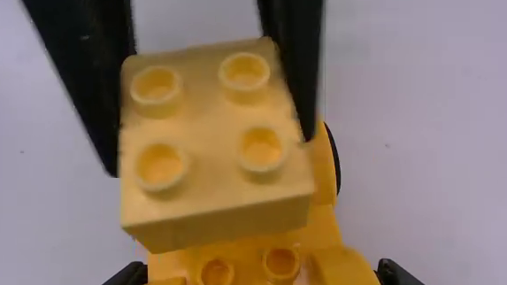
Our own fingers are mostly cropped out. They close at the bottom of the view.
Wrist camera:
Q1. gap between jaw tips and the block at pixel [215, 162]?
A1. It's 0.049 metres.

